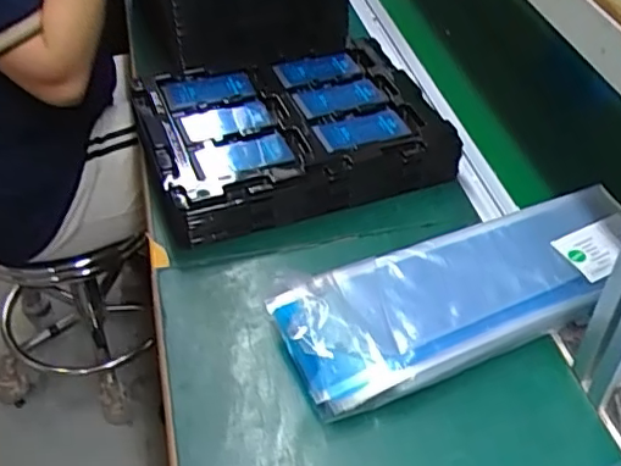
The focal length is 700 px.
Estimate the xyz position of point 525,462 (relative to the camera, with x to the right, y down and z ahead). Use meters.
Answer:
(0.145, 0.156, 0.470)

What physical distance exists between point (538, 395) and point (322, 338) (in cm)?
16.7

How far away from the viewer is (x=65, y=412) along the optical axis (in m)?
1.281

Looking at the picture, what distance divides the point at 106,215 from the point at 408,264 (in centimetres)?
56.9

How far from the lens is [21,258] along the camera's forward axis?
3.298ft

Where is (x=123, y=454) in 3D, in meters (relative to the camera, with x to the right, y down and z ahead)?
(-0.327, 0.389, 1.251)

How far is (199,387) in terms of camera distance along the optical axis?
1.680ft

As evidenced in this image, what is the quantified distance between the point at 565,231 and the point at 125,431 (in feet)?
3.039

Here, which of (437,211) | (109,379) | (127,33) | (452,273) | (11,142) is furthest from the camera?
(109,379)

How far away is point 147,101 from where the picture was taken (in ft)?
2.231

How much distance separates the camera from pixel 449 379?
516 millimetres

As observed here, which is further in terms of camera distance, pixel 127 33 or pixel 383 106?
pixel 127 33

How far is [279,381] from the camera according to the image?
1.706 ft

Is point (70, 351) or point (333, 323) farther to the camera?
point (70, 351)

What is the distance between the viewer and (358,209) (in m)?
0.651

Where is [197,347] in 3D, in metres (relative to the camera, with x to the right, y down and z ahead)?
(-0.086, 0.087, 0.540)

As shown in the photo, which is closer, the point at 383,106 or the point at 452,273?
the point at 452,273

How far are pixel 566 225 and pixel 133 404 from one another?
907 millimetres

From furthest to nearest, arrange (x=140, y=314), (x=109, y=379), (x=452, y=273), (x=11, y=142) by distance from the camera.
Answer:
(x=140, y=314), (x=109, y=379), (x=11, y=142), (x=452, y=273)

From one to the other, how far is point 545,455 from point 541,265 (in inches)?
6.03

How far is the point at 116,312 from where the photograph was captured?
138.0cm

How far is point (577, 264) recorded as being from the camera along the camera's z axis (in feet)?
1.824

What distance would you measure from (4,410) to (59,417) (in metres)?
0.106
